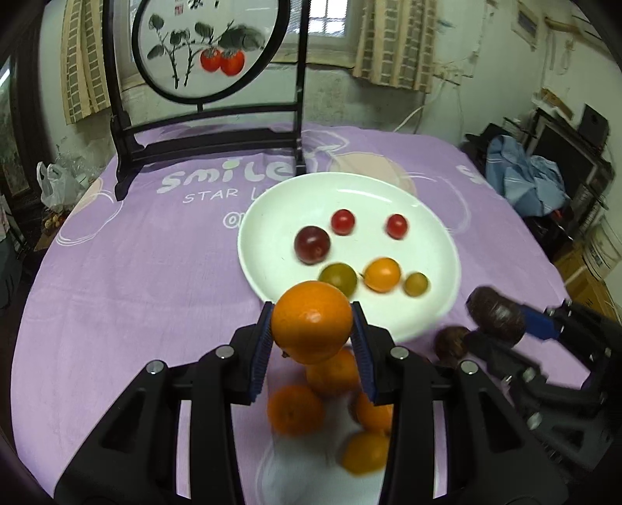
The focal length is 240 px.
Operator: Would the orange at (311,316) make it through a 5 centimeters-wide passage? Return a boolean.
Robot: true
